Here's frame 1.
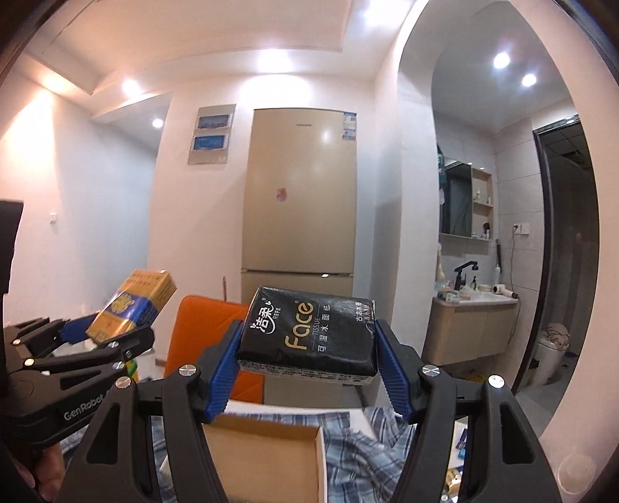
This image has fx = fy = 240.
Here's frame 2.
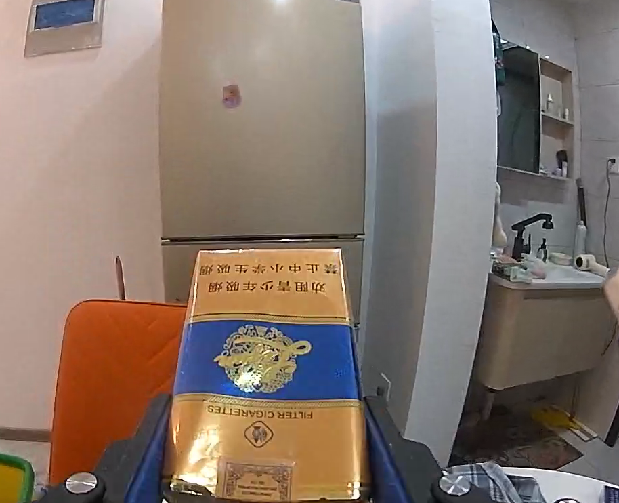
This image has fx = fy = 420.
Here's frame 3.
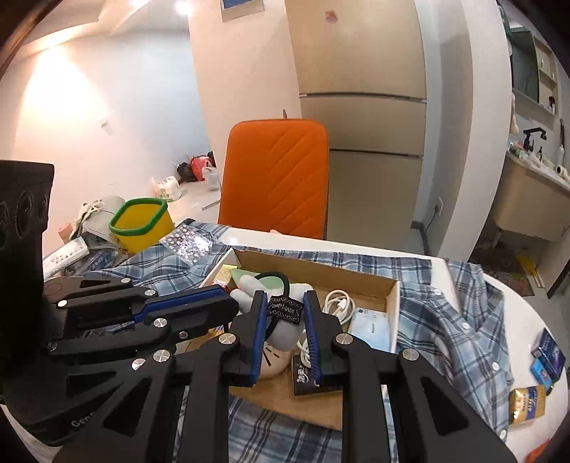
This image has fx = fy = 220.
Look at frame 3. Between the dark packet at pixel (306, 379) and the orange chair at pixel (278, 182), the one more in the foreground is the dark packet.
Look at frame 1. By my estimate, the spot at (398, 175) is 46 in from the camera.
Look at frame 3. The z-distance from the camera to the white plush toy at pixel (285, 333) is 5 in.
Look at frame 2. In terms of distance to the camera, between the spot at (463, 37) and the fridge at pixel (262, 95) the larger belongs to the spot at (463, 37).
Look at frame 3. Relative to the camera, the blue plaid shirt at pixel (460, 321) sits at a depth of 8 in.
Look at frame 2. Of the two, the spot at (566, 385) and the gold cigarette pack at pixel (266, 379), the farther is the spot at (566, 385).
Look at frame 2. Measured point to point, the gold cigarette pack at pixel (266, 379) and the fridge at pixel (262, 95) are 38 in apart.
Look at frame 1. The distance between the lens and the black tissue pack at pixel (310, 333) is 4 in.
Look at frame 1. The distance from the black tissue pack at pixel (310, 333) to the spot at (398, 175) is 50 in.
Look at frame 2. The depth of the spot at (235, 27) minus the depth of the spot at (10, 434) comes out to -19 in.
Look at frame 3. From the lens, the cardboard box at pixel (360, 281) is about 10 in away.
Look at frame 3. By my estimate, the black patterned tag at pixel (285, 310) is 5 in from the camera.
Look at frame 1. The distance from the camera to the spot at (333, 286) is 42 in.
